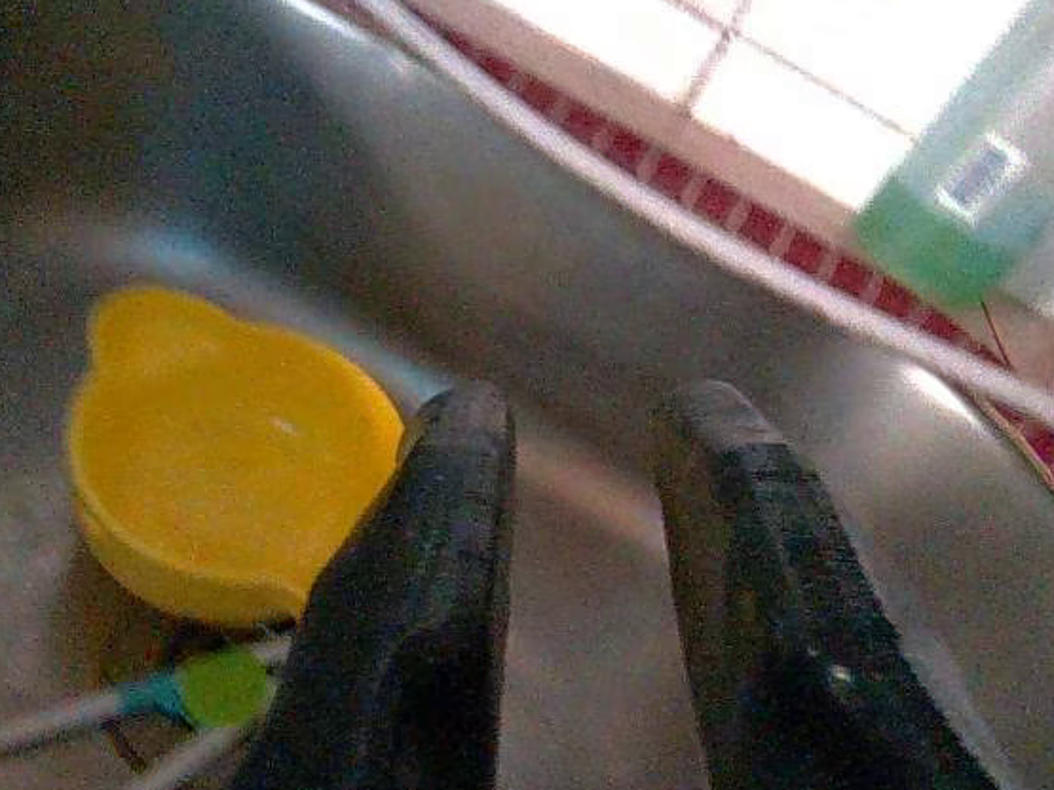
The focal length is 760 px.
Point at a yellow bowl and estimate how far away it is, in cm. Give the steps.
Pixel: (232, 445)
Opposite edges: (165, 608), (267, 326)
Span in the image = sqrt((267 - 165)^2 + (608 - 326)^2) = 300 px
True span: about 10.2 cm
Distance = focal length * true span / span in the image = 760 * 10.2 / 300 = 25.8 cm
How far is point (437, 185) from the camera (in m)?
0.279
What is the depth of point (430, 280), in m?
0.299
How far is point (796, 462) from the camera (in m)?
0.075
